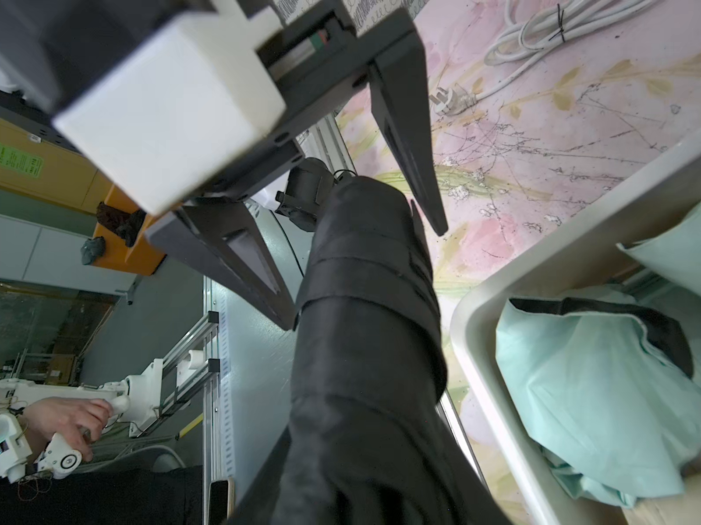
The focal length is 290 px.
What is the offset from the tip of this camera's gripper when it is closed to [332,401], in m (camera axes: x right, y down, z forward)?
(-0.008, -0.020, -0.029)

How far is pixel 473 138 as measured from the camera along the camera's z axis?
0.392m

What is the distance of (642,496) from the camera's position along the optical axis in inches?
5.60

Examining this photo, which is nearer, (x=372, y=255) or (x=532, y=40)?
(x=372, y=255)

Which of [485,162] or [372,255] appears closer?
[372,255]

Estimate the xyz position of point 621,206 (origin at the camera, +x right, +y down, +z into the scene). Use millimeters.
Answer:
(151, -29, 156)

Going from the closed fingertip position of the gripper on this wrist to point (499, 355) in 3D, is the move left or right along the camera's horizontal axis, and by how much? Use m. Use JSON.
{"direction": "right", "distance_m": 0.091}

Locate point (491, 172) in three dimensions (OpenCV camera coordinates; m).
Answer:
(0.179, -0.107, 0.364)

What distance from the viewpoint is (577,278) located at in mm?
205

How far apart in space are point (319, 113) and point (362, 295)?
84mm

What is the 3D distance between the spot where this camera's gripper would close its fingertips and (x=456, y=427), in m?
0.281

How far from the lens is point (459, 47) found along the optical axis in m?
0.445

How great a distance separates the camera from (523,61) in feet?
1.194

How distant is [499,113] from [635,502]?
1.238 ft

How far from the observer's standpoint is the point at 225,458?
60.1 cm

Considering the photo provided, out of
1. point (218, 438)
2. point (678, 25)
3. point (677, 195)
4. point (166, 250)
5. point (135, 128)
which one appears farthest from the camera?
point (218, 438)

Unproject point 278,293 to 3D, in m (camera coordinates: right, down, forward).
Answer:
(-0.040, 0.016, 0.169)

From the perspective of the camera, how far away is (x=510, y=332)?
0.177 m

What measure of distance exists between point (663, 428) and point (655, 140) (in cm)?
25.4

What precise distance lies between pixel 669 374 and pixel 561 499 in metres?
0.084

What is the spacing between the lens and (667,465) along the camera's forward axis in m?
0.134

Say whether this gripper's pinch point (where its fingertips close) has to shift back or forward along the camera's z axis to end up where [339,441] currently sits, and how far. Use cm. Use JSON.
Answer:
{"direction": "back", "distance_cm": 3.4}

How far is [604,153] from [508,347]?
24.4cm

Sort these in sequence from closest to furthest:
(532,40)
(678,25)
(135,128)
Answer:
(135,128), (678,25), (532,40)

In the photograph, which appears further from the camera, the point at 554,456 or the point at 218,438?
the point at 218,438

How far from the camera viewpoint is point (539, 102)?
341 mm

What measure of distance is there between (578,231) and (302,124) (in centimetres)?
16.6
